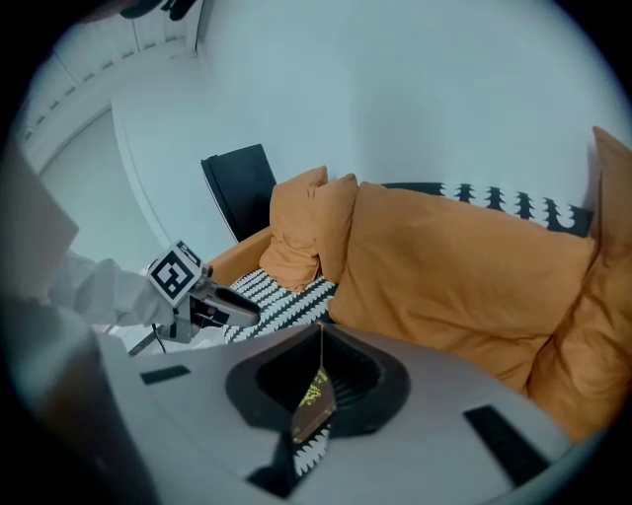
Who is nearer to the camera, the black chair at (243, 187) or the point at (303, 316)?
The point at (303, 316)
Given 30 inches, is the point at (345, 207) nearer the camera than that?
Yes
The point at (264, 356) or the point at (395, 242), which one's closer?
The point at (264, 356)
